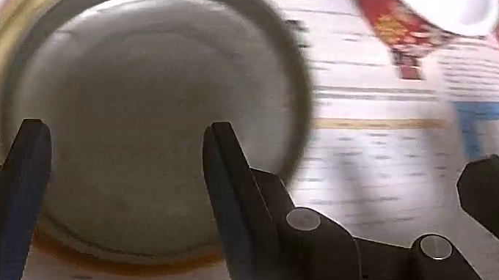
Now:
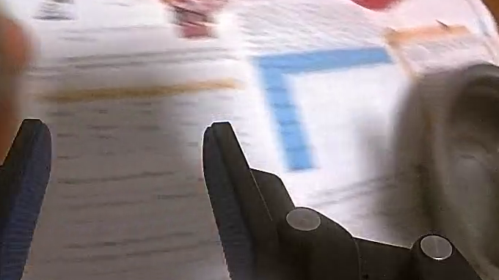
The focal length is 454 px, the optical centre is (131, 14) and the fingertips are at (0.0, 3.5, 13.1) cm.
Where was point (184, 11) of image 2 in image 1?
[400, 53]
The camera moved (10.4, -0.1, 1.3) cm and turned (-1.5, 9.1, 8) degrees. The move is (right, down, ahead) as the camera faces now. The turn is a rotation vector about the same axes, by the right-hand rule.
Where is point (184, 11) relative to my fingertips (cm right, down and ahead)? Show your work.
Same point in image 1: (400, 53)
Lens distortion: too large to triangulate
Depth ≈ 27.6 cm
Right of the camera = (x - centre x) · depth / focal length = (184 - 131) · 27.6 / 454 = 3.2 cm
Down from the camera = (y - centre y) · depth / focal length = (11 - 14) · 27.6 / 454 = -0.2 cm
From the fingertips = (right, down, depth) - fingertips = (3.2, -0.2, 27.6) - (0.0, 3.5, 13.1) = (3.2, -3.7, 14.5) cm
If I closed now, would that point be between the fingertips? no
